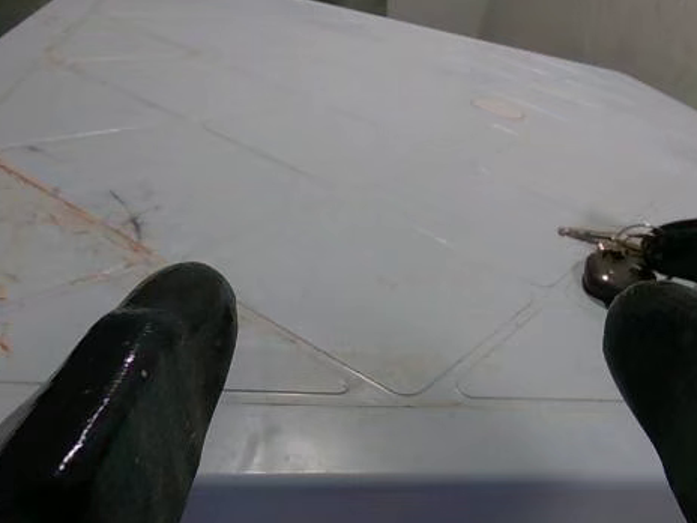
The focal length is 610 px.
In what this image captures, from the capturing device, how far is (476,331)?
0.237m

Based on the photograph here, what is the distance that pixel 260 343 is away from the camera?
20.6cm

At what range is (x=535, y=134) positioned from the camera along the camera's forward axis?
497 millimetres

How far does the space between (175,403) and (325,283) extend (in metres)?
0.167

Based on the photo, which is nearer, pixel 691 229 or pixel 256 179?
pixel 691 229

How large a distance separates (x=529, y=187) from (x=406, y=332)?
0.653ft

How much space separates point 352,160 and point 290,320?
16.8 centimetres

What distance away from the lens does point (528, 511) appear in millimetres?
181

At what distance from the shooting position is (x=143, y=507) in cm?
7.0

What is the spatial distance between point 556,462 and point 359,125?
28.7cm

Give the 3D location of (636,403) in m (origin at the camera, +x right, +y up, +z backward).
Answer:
(0.045, -0.022, -0.094)

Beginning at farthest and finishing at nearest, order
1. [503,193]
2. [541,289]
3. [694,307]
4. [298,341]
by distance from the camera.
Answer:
[503,193] → [541,289] → [298,341] → [694,307]

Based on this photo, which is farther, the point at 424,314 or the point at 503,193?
the point at 503,193

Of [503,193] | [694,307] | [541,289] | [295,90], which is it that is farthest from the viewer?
[295,90]

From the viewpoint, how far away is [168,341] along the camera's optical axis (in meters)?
0.075

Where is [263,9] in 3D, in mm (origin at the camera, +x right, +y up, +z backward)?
(-96, 289, -701)

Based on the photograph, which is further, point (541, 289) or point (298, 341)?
point (541, 289)

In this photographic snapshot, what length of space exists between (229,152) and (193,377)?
10.48 inches

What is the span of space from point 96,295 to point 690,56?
1097 mm

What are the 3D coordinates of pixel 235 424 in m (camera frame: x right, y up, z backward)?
(-0.031, -0.045, -0.172)

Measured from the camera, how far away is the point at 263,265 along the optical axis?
0.807 feet

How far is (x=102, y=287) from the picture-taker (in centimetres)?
21.4

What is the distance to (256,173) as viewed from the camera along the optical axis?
1.049ft
